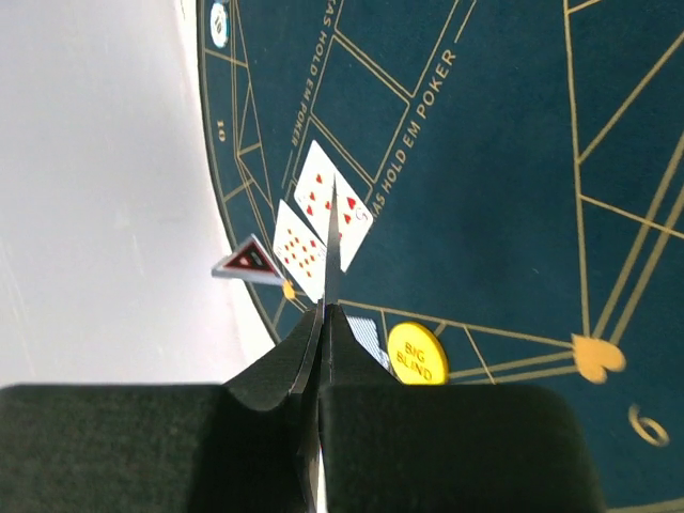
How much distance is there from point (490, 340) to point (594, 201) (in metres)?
0.10

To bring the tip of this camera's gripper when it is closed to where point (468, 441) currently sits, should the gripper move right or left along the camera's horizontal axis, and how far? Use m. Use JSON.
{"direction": "right", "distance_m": 0.016}

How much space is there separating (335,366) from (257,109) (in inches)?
14.02

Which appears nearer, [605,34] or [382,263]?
[605,34]

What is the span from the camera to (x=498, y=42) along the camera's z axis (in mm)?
195

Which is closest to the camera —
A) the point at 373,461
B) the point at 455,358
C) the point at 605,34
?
the point at 373,461

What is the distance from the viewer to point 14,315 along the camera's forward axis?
16.72 inches

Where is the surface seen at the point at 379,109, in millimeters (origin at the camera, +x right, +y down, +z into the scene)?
(22, -97, 266)

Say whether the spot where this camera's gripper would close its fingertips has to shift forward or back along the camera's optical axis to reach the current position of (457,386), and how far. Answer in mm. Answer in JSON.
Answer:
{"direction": "back", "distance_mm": 115}

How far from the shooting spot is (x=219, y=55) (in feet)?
1.41

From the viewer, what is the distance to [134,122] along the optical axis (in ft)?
1.61

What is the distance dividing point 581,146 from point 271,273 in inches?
12.23

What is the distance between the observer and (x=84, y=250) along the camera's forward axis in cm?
46.4

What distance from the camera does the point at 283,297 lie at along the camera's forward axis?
43.6cm

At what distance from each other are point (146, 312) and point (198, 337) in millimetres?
72

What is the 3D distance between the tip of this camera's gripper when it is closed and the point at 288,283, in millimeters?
278

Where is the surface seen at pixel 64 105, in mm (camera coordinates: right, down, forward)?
(-303, -169, 447)

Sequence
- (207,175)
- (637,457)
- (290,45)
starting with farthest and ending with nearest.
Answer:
(207,175)
(290,45)
(637,457)

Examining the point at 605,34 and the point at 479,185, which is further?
the point at 479,185

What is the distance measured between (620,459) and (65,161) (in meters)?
0.54

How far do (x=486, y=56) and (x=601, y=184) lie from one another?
82 mm

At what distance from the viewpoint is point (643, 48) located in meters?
0.15

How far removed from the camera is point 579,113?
174 mm

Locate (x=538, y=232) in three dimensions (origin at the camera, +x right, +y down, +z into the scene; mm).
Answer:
(92, -14, 200)

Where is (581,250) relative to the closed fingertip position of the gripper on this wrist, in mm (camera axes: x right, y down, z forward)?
(112, -24, 36)

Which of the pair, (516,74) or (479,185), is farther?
(479,185)

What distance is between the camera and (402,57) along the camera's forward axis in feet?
0.80
